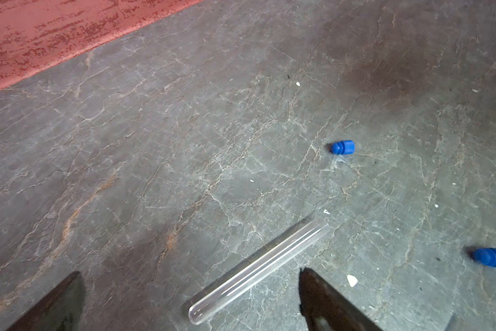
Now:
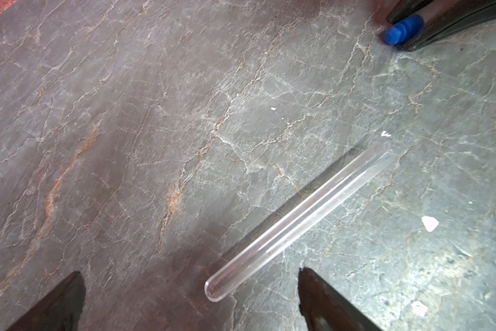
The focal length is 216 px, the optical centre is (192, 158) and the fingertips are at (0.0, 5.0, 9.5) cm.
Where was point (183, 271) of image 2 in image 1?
[172, 298]
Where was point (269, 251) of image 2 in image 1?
[240, 288]
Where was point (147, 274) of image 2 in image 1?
[142, 298]
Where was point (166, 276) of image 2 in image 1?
[158, 301]
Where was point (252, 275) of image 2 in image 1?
[225, 306]
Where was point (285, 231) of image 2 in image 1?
[253, 274]
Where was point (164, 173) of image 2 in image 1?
[165, 217]
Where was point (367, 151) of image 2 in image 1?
[313, 222]
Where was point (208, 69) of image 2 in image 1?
[208, 143]
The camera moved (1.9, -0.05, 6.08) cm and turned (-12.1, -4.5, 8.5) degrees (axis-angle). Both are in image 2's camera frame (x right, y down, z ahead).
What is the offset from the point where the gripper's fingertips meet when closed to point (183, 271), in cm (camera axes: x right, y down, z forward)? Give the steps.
In image 1: (172, 298)
Lens distortion: small
With the camera's turn undone = (172, 298) rotated by (12.1, 4.5, -8.5) degrees = (206, 240)
Shift in y = 240 - 271 = -31 px
Pixels from centre = 240 - 158 = 82 px
Depth = (focal length * move down - pixels from centre * move ahead) / shift = (216 * (-0.05) - 82 * 6.08) / (-31) = (-10.8 - 498.56) / (-31) = -509.36 / (-31) = 16.4 cm
Right of the camera ≈ -0.7 cm
Down from the camera ≈ 8.1 cm
From the fingertips = (right, down, depth) - fingertips = (-0.7, 8.1, 16.4) - (0.0, 5.0, 9.5) = (-0.7, 3.1, 6.9) cm
Between the fingers? no
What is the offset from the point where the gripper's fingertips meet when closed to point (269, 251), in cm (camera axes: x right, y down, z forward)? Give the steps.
In image 1: (240, 288)
Lens distortion: small, but non-square pixels can throw off triangulation
Depth by eye ≈ 14.4 cm
Right of the camera ≈ 5.2 cm
Down from the camera ≈ 5.8 cm
From the fingertips = (right, down, depth) - fingertips = (5.2, 5.8, 14.4) - (0.0, 5.0, 9.5) = (5.2, 0.8, 4.9) cm
Between the fingers? no
